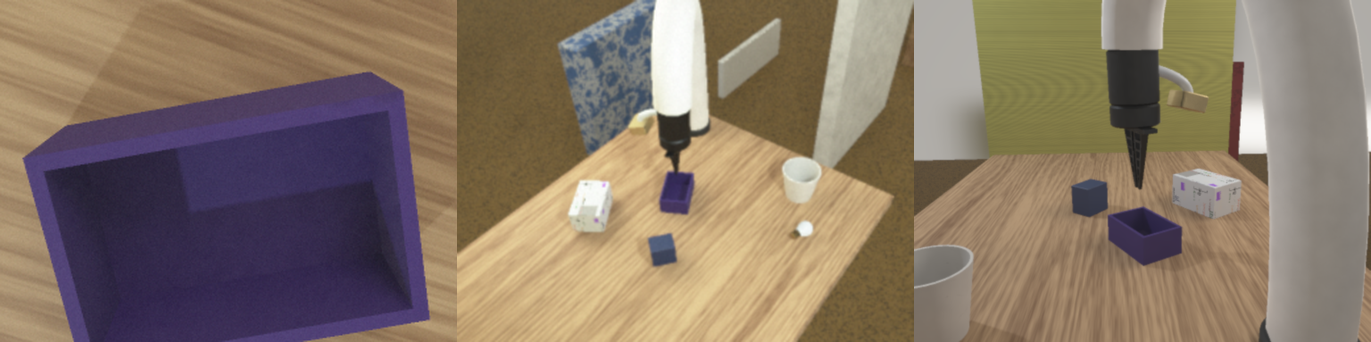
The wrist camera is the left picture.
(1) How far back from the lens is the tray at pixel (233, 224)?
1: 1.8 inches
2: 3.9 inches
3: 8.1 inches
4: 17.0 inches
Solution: 3
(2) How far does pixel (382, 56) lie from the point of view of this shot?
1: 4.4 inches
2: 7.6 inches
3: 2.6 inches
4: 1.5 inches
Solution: 2
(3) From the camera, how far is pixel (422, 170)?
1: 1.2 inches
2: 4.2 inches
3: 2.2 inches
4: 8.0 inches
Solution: 4
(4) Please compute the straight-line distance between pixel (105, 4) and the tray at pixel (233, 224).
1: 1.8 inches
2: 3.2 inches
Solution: 2
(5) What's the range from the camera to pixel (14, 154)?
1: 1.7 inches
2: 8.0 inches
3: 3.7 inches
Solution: 2
